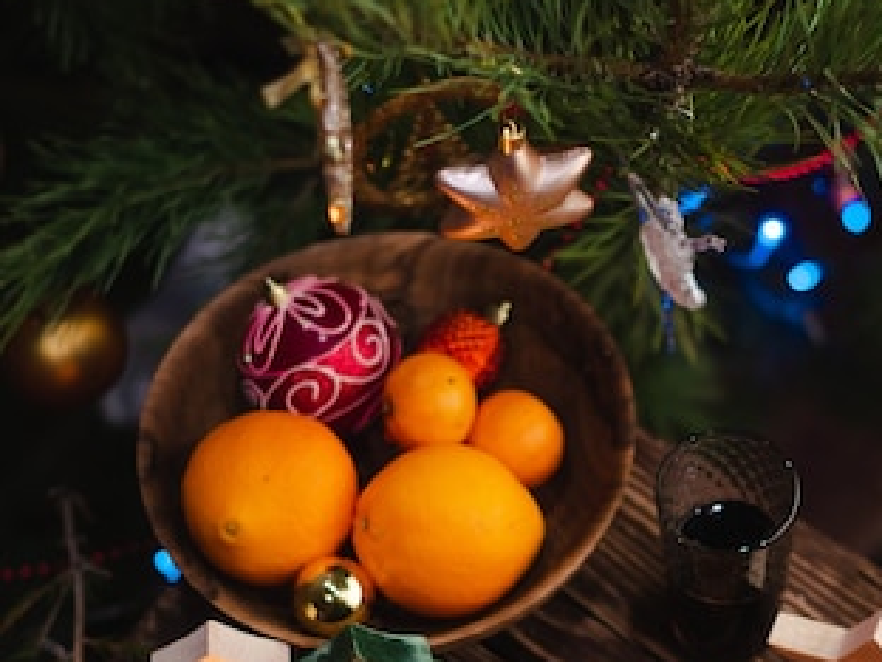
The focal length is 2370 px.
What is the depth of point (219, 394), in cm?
114.4
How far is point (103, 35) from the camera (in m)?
1.19
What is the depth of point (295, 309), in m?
1.09
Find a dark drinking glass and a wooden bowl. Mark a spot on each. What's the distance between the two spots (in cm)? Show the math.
Dark drinking glass: pixel (725, 541), depth ~ 110.2 cm
Wooden bowl: pixel (414, 301), depth ~ 116.9 cm
Gap across the image ~ 19.2 cm
Depth gap = 116.9 - 110.2 = 6.7 cm
Straight-line distance = sqrt(gap across the image**2 + depth gap**2) = sqrt(19.2**2 + 6.7**2) = 20.3 cm
